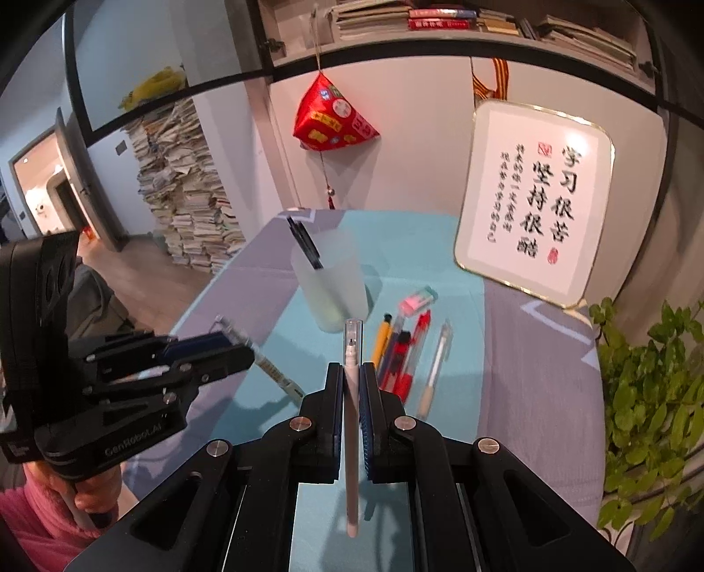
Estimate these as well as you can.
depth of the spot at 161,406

Somewhere near 0.092 metres.

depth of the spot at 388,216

Somewhere near 0.481 metres.

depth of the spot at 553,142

Somewhere near 0.214 metres.

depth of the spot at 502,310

Somewhere near 0.288 metres.

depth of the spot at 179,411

Somewhere near 0.100 metres.

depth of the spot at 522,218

Somewhere near 0.273 metres.

